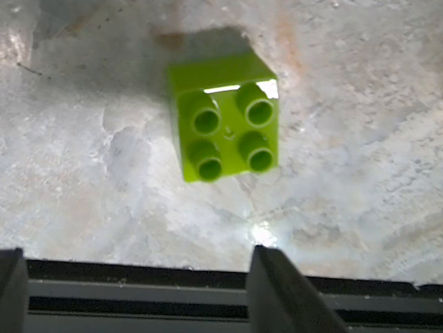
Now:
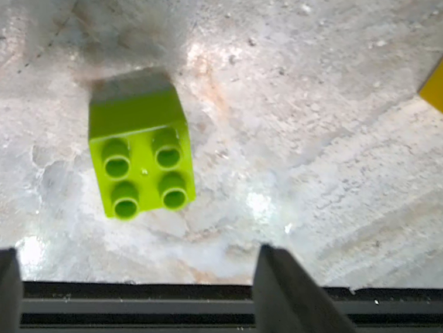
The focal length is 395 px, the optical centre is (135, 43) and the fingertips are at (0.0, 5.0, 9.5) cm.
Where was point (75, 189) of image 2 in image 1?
[142, 159]
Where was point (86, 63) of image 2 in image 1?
[168, 20]
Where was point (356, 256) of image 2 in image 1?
[423, 247]
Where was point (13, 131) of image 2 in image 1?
[85, 92]
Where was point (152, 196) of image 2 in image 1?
[235, 159]
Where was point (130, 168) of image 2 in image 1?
[219, 124]
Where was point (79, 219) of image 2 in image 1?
[143, 193]
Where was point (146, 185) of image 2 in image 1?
[228, 148]
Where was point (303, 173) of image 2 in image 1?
[375, 151]
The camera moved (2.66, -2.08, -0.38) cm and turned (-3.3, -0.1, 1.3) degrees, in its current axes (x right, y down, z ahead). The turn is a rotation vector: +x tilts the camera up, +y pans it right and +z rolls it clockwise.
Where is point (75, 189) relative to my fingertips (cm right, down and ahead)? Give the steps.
Match in image 1: (142, 159)
Lens distortion: small
With the camera's turn undone = (142, 159) rotated by (3.3, 0.1, -1.3) degrees = (145, 134)
Disparity in x = 145 - 75 = 70 px
Pixels from centre = 145 - 135 = 10 px
Depth = (focal length × move right - pixels from centre × move ahead) / disparity = (395 × 2.66 - 10 × (-0.38)) / 70 = (1050.7 - (-3.8)) / 70 = 1054.5 / 70 = 15.1 cm
Right of the camera ≈ -2.3 cm
Down from the camera ≈ 5.2 cm
Offset = (right, down, depth) - fingertips = (-2.3, 5.2, 15.1) - (0.0, 5.0, 9.5) = (-2.3, 0.2, 5.6) cm
Between the fingers? no
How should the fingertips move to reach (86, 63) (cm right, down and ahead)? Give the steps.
Match in image 1: (168, 20)
Lens distortion: small
With the camera's turn undone = (168, 20) rotated by (3.3, 0.1, -1.3) degrees = (168, -4)
Disparity in x = 168 - 86 = 82 px
Pixels from centre = 168 - 135 = 33 px
Depth = (focal length × move right - pixels from centre × move ahead) / disparity = (395 × 2.66 - 33 × (-0.38)) / 82 = (1050.7 - (-12.54)) / 82 = 1063.24 / 82 = 13.0 cm
Right of the camera = (x - centre x) × depth / focal length = (86 - 135) × 13.0 / 395 = -1.6 cm
Down from the camera = (y - centre y) × depth / focal length = (63 - 43) × 13.0 / 395 = 0.7 cm
Offset = (right, down, depth) - fingertips = (-1.6, 0.7, 13.0) - (0.0, 5.0, 9.5) = (-1.6, -4.3, 3.5) cm
Between the fingers? no
